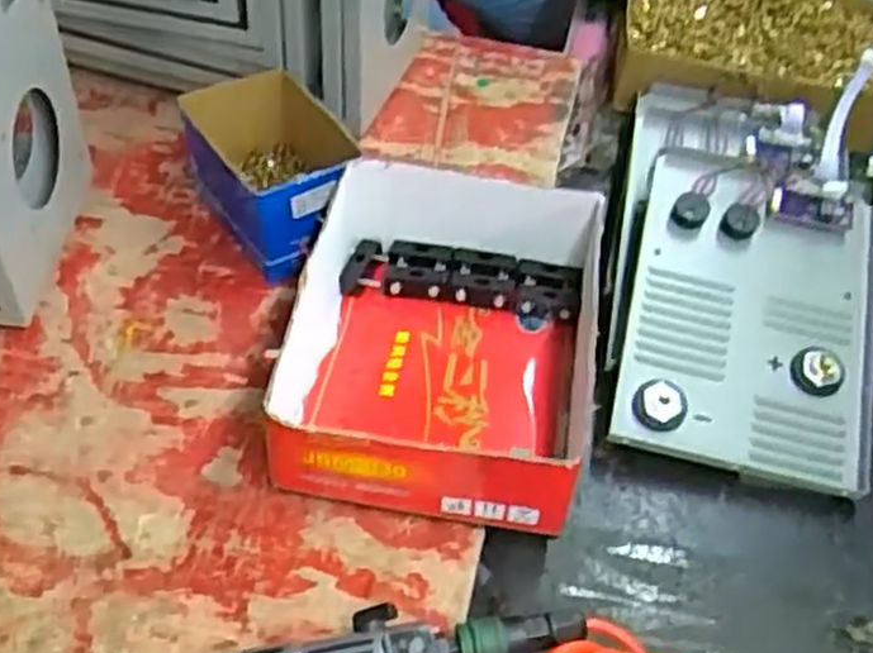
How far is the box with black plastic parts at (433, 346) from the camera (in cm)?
67.1
